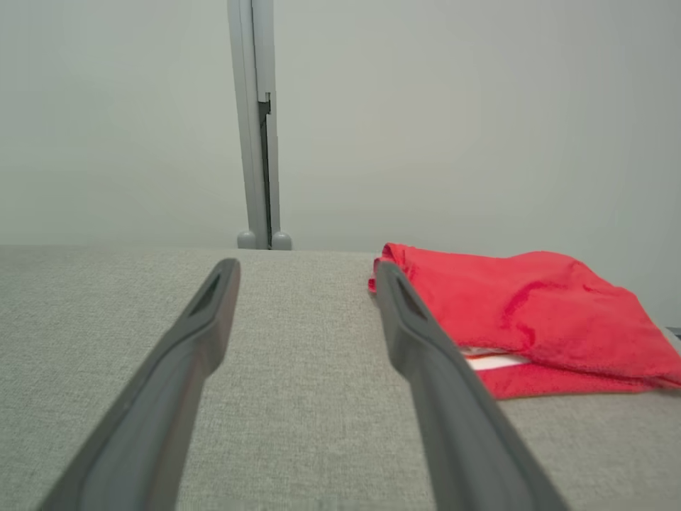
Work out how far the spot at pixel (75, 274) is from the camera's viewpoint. 32.5 centimetres
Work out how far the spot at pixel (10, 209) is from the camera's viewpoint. 64.5 centimetres
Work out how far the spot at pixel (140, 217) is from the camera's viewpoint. 65.7 centimetres
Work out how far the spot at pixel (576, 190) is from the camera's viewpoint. 63.6 centimetres
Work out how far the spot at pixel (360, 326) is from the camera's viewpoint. 28.1 centimetres
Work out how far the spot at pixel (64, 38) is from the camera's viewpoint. 49.9 centimetres
